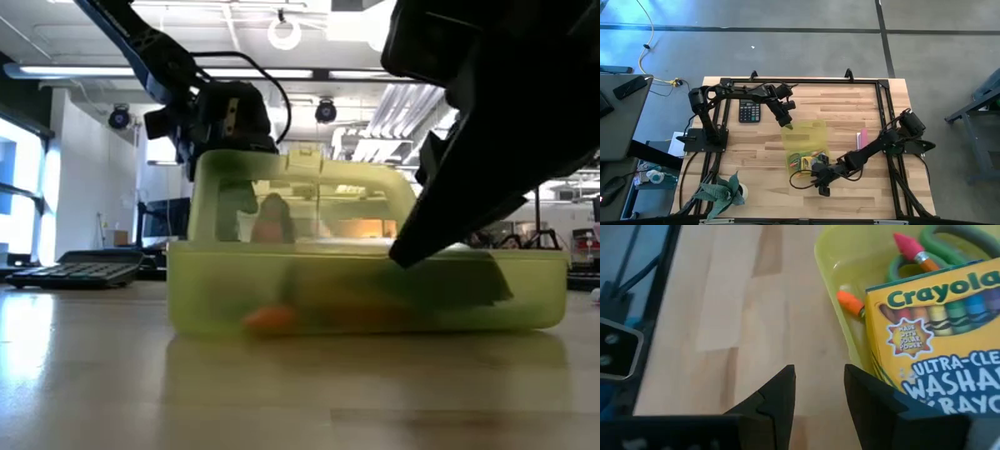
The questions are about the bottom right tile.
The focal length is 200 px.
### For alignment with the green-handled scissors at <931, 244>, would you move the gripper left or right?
right

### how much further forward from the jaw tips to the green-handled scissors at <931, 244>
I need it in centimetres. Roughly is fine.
6 centimetres

